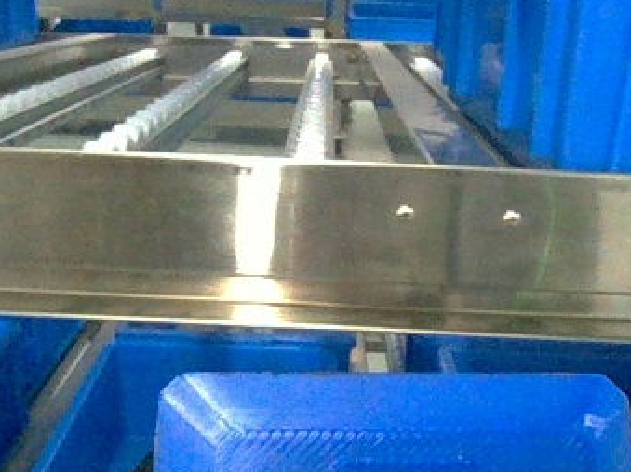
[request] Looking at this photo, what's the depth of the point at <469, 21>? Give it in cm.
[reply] Looks like 68.2 cm.
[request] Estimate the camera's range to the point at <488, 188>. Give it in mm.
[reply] Looks like 397 mm.
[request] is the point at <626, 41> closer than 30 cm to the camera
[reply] Nope.
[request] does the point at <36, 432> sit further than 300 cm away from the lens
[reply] Nope.
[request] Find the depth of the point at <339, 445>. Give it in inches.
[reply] Roughly 2.5 in from the viewpoint.
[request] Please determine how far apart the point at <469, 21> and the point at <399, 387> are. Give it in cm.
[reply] It comes to 66.1 cm.
